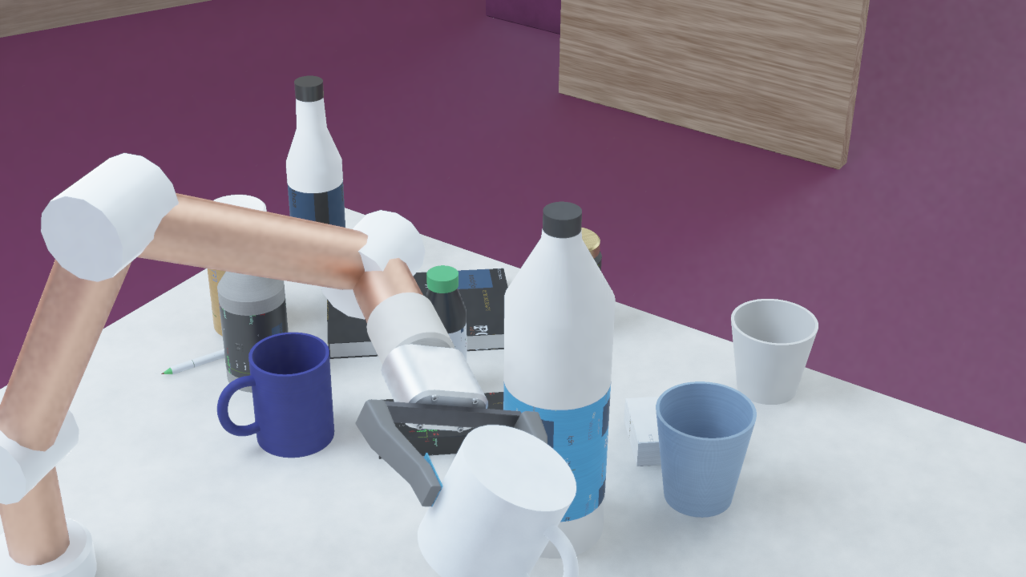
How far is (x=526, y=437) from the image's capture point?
39.53 inches

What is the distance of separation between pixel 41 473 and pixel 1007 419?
1812 millimetres

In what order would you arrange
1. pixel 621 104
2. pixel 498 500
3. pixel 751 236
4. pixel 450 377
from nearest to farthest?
pixel 498 500, pixel 450 377, pixel 751 236, pixel 621 104

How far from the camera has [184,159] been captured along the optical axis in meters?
3.304

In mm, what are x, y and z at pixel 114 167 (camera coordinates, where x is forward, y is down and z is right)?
(991, -82, -269)

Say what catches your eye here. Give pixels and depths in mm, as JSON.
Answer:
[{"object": "bottle", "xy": [564, 361], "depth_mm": 1142}, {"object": "cup", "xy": [702, 461], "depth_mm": 1250}]

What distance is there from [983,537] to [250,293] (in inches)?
27.68

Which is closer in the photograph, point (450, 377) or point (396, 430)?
point (396, 430)

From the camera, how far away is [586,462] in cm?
120.3

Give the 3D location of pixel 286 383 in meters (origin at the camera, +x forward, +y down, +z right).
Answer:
(1.318, 0.085, -0.203)

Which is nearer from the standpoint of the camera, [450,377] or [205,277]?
[450,377]

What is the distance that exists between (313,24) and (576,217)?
305.2cm

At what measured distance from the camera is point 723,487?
127.6cm

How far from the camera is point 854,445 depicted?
1387 mm

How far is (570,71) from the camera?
3.592 m

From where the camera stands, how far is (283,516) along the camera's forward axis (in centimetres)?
129.0

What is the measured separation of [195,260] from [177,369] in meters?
0.460

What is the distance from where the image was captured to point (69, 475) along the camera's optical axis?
133.6 cm
